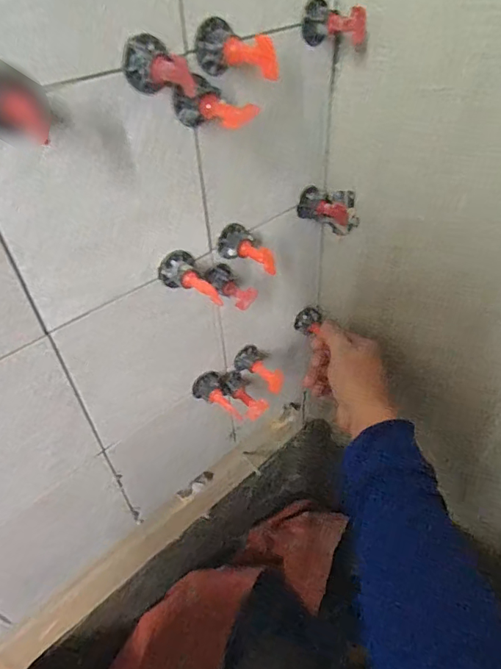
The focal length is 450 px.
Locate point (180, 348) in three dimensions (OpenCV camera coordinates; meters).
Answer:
(-0.067, 0.013, 0.433)

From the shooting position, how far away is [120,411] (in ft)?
1.381

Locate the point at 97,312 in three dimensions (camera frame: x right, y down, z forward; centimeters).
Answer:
(-11.7, -1.7, 34.7)

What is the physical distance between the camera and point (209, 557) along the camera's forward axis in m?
0.770

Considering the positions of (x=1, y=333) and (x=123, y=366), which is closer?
(x=1, y=333)

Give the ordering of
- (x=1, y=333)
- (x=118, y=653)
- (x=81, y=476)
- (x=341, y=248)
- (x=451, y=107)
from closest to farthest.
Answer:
(x=1, y=333), (x=451, y=107), (x=81, y=476), (x=341, y=248), (x=118, y=653)

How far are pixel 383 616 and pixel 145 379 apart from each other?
273mm

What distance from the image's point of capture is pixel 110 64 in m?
0.268

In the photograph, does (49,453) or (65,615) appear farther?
(65,615)

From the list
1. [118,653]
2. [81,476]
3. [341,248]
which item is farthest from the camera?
[118,653]

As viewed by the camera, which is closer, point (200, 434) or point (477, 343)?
point (477, 343)

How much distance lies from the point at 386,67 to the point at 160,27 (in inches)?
7.63

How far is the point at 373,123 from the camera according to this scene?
404mm

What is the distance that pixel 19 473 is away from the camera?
1.218ft

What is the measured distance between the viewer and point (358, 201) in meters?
0.452

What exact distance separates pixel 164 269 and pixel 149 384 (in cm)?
12.1

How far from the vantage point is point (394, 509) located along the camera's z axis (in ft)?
1.226

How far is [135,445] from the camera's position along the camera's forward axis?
458 mm

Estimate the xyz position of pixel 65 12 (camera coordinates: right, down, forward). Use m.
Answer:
(-0.098, -0.172, 0.241)

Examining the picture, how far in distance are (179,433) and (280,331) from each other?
16.5 cm

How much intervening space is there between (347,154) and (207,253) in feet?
0.557

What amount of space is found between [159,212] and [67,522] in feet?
1.015

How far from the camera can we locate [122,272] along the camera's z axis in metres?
0.345
